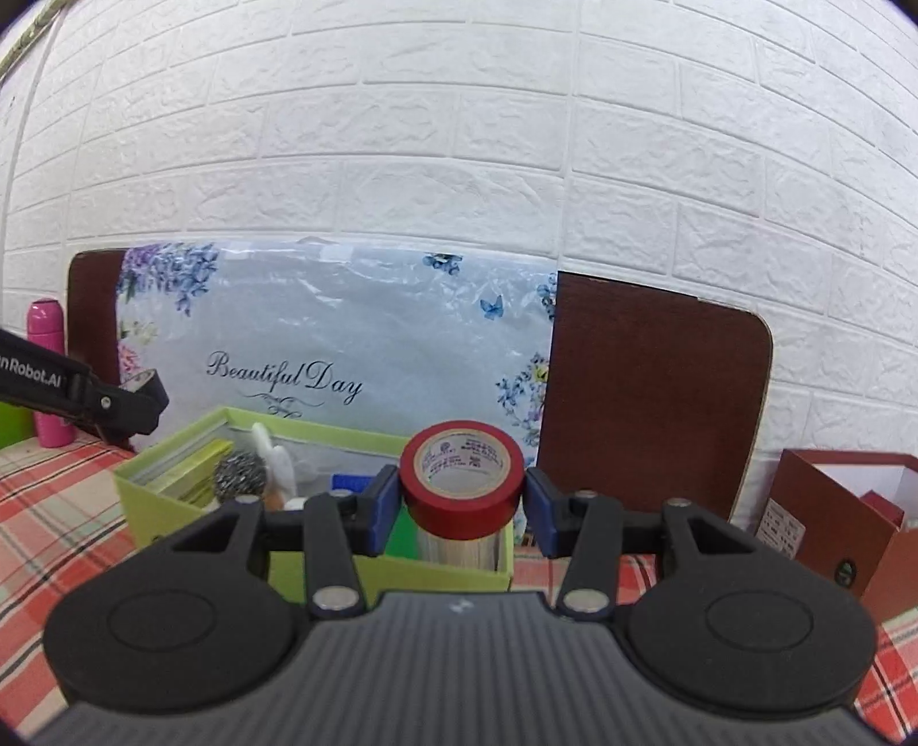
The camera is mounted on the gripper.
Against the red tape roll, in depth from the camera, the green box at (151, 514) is farther.
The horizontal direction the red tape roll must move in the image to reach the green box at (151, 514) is left.
